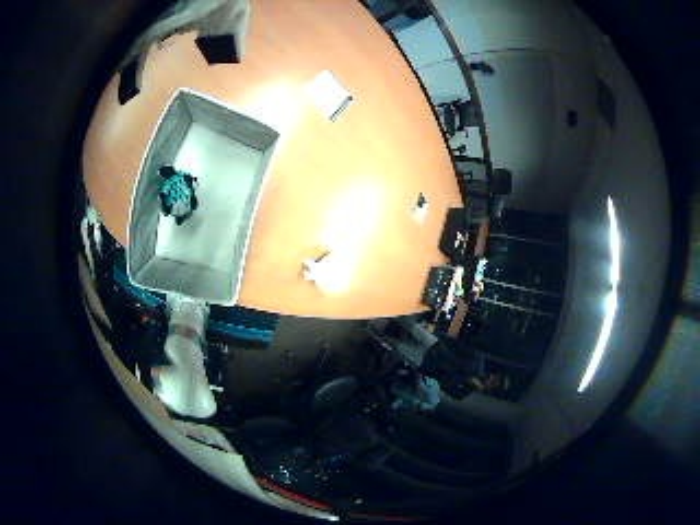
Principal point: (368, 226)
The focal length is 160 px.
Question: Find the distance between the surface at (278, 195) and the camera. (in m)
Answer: The camera is 0.414 metres from the surface at (278, 195).

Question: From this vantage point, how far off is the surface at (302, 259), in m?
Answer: Estimated at 0.491 metres.

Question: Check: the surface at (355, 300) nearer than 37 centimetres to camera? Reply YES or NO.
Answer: NO.

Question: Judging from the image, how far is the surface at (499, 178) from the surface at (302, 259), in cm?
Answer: 173.8 centimetres or so.

